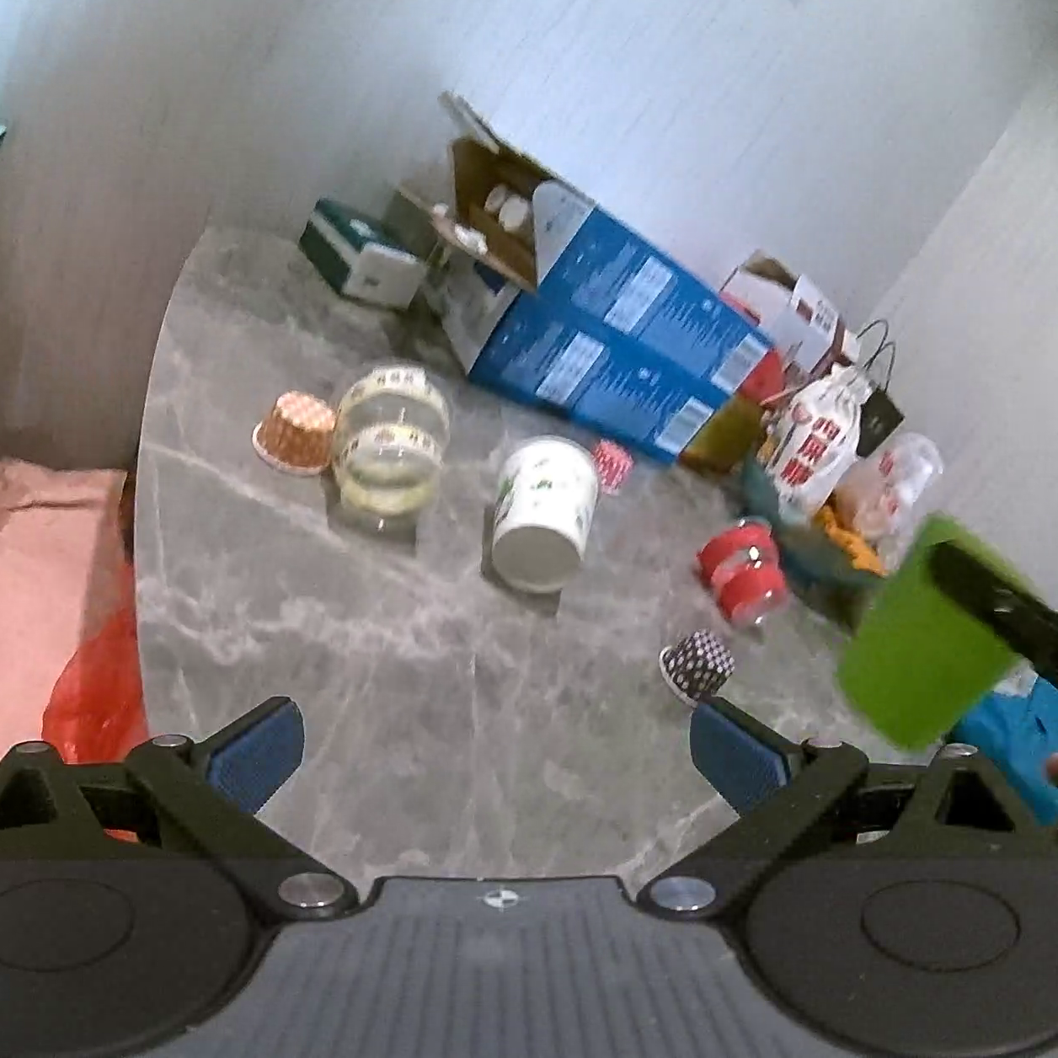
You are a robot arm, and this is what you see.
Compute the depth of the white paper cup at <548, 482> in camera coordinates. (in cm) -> About 36.2 centimeters.
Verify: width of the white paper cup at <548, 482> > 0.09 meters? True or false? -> False
